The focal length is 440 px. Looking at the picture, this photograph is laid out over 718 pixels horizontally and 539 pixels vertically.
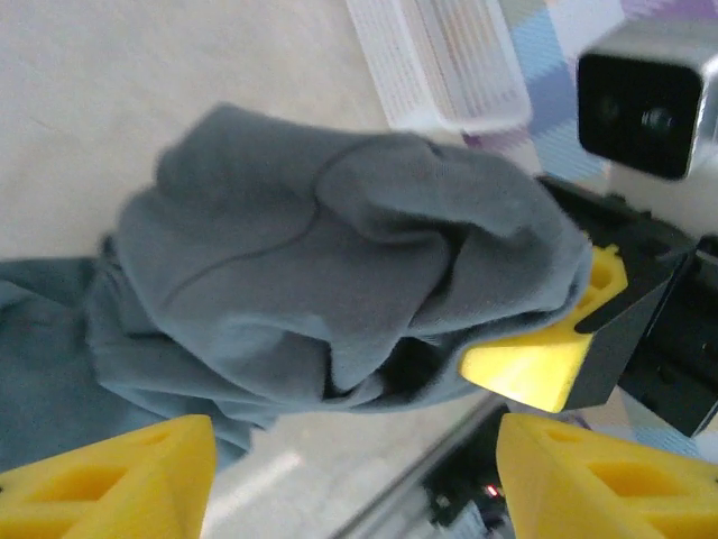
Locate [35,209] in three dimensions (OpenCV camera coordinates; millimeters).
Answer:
(-247, -48, 339)

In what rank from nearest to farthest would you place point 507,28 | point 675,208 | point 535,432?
point 535,432 < point 675,208 < point 507,28

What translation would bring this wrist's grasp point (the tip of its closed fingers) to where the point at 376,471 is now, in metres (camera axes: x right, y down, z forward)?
(0.026, 0.189, 0.399)

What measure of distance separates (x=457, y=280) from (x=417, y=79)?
0.462 meters

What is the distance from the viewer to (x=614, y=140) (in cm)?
15.4

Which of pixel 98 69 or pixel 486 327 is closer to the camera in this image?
pixel 486 327

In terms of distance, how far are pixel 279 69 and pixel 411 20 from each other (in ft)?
0.989

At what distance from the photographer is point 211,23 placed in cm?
47.2

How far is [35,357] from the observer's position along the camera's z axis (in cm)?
28.8

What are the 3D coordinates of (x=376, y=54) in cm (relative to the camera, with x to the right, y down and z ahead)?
(3.2, -29.0, 58.7)

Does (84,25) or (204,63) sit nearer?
(84,25)

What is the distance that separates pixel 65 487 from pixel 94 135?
0.386 m

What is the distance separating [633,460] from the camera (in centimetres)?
7.0

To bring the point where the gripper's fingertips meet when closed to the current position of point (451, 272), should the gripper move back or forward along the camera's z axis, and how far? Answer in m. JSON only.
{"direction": "forward", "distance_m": 0.039}

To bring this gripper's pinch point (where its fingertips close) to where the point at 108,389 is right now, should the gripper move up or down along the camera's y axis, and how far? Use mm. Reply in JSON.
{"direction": "down", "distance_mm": 43}

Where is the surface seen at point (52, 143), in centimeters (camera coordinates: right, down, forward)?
(-24.5, -10.4, 35.5)

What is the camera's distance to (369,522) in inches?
18.47

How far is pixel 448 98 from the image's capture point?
724 millimetres

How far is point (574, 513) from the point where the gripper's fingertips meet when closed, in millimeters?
43

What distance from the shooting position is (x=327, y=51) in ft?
1.884

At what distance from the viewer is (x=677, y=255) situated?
0.471ft

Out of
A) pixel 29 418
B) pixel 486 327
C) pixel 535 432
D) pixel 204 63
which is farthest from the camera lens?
pixel 204 63

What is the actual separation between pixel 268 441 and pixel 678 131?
396 mm

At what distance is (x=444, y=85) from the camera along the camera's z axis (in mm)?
726

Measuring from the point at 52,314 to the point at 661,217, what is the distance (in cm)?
36.3

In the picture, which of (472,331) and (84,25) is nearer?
(472,331)

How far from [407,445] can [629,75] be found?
0.476m
